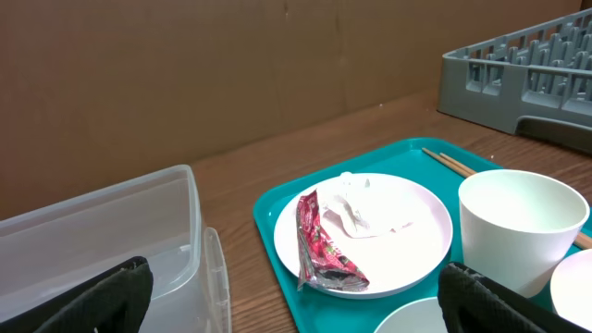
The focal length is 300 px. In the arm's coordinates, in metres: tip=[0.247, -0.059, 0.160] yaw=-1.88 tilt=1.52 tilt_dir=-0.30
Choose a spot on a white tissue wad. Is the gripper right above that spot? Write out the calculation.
White tissue wad: pixel (354, 215)
Going straight down, the gripper lands: below the image
Offset right in the image ≈ 0.038 m
Offset up in the image ≈ 0.187 m
Image right, in the arm's axes = (cos(yaw), sin(yaw)) = (cos(-1.88), sin(-1.88)) = (-0.304, -0.953)
Image up, in the arm's axes = (-sin(yaw), cos(yaw)) = (0.953, -0.304)
Move = offset right * image right + offset up * image up = 0.038 * (-0.304, -0.953) + 0.187 * (0.953, -0.304) = (0.167, -0.093) m
New position = tip + move = (0.247, -0.059) + (0.167, -0.093) = (0.414, -0.152) m
Distance to move = sqrt(0.167^2 + (-0.093)^2) = 0.191 m
Lined up (within 0.02 m)? 0.191 >= 0.02, so no
